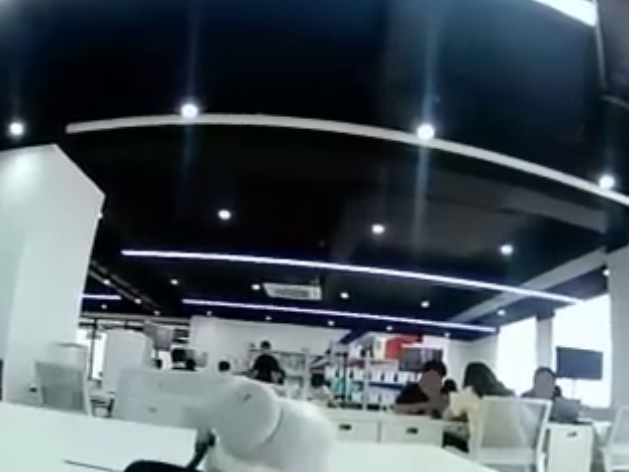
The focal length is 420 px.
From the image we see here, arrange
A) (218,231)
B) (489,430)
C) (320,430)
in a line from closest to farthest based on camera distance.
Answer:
(320,430) < (489,430) < (218,231)

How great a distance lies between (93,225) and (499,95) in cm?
359.1

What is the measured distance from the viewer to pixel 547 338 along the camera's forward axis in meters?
5.371

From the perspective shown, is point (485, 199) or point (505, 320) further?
point (505, 320)

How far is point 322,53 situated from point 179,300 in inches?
162.12

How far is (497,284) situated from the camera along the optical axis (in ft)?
17.627

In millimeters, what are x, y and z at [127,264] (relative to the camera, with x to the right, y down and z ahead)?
(-2668, 257, 5668)

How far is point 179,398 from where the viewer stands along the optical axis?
3.931ft

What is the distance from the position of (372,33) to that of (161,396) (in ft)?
7.422

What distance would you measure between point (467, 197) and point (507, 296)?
2186mm

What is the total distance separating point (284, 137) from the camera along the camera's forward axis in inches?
138.08

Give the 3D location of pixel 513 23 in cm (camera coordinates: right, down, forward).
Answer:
(105.4, -133.2, 206.8)

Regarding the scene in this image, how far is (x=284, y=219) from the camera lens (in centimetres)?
483.8

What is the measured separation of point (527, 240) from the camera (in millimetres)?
4508

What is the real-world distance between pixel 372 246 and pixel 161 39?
11.759ft

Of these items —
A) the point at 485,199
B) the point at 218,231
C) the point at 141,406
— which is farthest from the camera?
the point at 218,231

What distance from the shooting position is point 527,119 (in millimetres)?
2800

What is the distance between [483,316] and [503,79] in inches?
150.03

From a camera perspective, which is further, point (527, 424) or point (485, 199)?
point (485, 199)

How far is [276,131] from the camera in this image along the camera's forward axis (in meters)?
3.432

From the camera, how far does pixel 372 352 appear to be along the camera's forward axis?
5.383 meters

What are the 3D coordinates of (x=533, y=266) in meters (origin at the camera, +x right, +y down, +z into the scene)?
(2.894, 0.286, 5.130)

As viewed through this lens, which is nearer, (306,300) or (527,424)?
(527,424)
